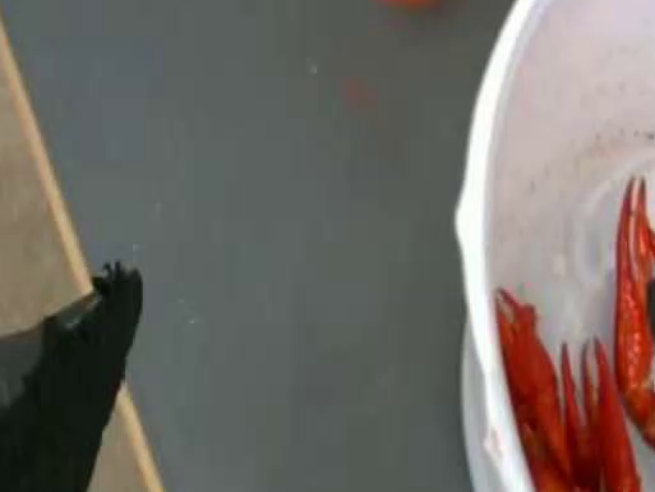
The spot at 323,372 — depth (centimeters)? approx. 23.6 centimeters
Guess how far the spot at 276,239 is from the lens. In centimeters, please. approx. 25.3 centimeters
Estimate the distance between the camera and the spot at 395,178. In centimeters, please. approx. 26.5 centimeters
The spot at 148,367 — depth (centimeters)? approx. 23.2 centimeters
Depth reading at the spot at 591,165 (centimeters)? approx. 26.0 centimeters
i need the depth for the spot at 299,422
In centimeters, please. approx. 22.9 centimeters
